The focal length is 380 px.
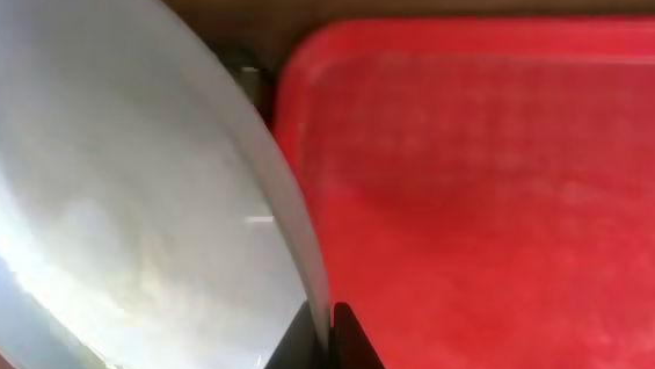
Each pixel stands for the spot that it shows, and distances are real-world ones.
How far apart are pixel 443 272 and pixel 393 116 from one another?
0.321 ft

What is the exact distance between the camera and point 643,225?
191 mm

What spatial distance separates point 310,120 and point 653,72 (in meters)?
0.186

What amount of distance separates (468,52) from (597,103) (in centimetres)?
7.2

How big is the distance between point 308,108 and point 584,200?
16.8 centimetres

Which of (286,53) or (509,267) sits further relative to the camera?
(286,53)

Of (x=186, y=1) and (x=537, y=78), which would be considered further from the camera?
(x=186, y=1)

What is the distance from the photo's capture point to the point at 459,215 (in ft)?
0.721

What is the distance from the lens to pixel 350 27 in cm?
23.5

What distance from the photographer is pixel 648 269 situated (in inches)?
7.47

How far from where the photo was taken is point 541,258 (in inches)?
8.10

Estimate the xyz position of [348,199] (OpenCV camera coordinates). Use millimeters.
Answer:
(13, 9, 242)

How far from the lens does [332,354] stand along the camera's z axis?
0.074 m

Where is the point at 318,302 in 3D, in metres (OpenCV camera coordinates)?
(-0.002, 0.028, 0.091)

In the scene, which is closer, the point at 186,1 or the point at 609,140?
the point at 609,140

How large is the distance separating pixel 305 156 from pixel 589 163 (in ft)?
0.532

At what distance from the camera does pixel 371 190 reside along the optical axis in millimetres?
237

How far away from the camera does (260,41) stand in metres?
0.260

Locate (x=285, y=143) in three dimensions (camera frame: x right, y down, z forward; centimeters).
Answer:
(-2.8, -2.7, 24.9)

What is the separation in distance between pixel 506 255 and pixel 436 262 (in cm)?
3.8

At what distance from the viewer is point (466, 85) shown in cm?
21.7
